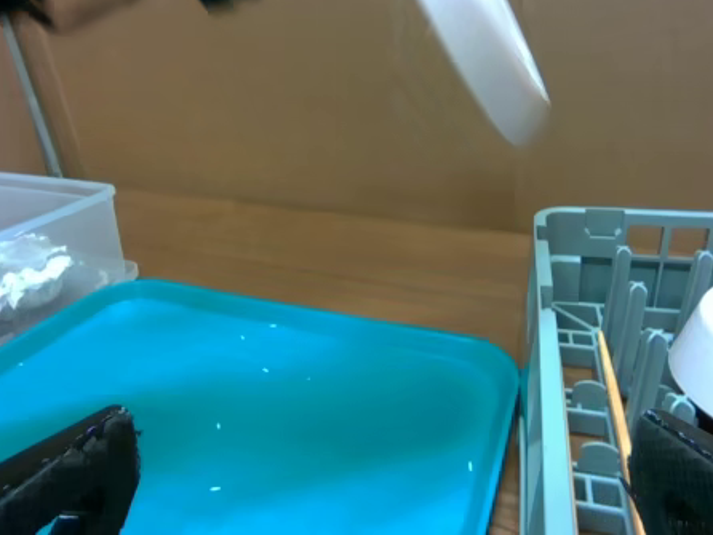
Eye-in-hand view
Prompt: What's the sideways correction so the jaws line up with the teal tray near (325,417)?
A. 4.1 centimeters to the left B. 4.1 centimeters to the right
Response: A. 4.1 centimeters to the left

Prompt: am i left of the dish rack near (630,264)
A. No B. Yes
Response: B. Yes

Prompt: The teal tray — how far ahead of the fingertips along the approach axis?
A. 7.6 centimeters B. 12.4 centimeters C. 33.7 centimeters D. 20.5 centimeters
Response: D. 20.5 centimeters

Prompt: distance from camera to the dish rack?
A. 41.9 centimeters B. 19.2 centimeters
Response: A. 41.9 centimeters

